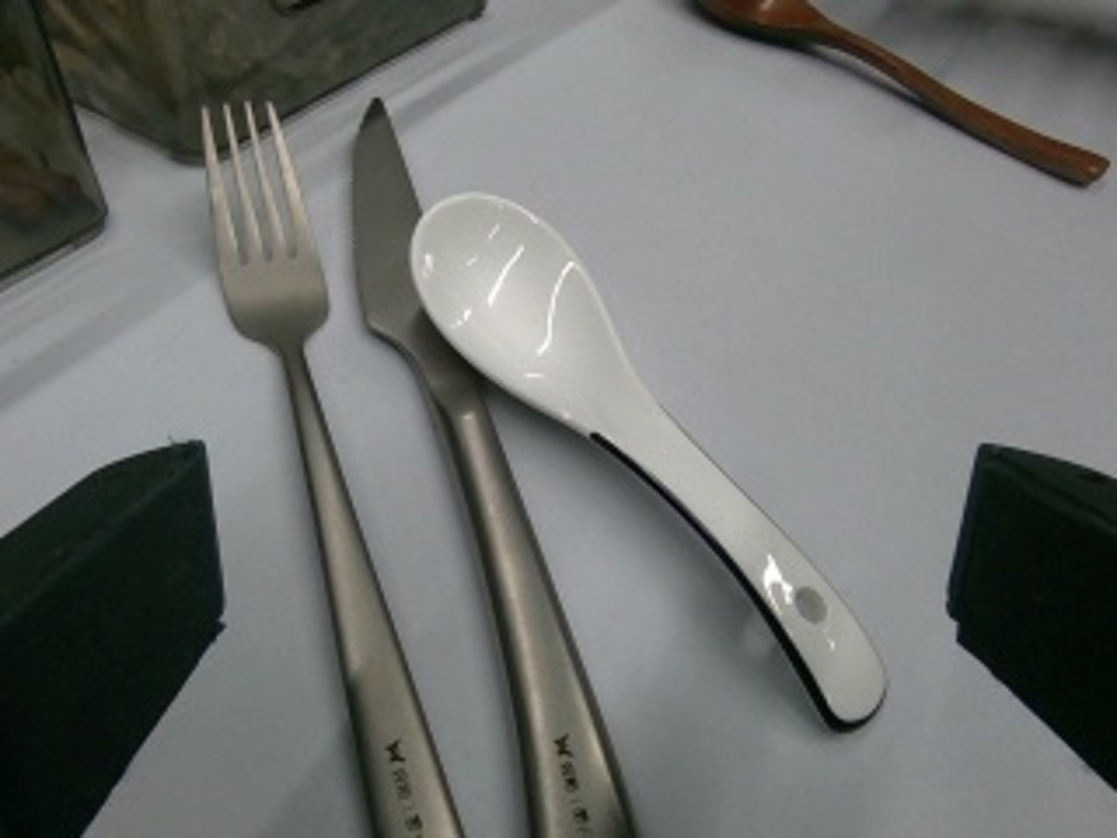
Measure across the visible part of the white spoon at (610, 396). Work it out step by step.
True size: about 13.1 cm
Opposite edges: (428, 213), (882, 668)
Size in pixels = sqrt((882 - 428)^2 + (668 - 213)^2) = 643 px
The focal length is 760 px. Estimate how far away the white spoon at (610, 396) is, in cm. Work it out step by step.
Distance = focal length * true size / size in pixels = 760 * 13.1 / 643 = 15.5 cm
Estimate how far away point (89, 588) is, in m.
0.06
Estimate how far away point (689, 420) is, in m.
0.17
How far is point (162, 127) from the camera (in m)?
0.21
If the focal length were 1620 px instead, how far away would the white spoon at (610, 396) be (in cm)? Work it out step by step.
Distance = focal length * true size / size in pixels = 1620 * 13.1 / 643 = 33.0 cm
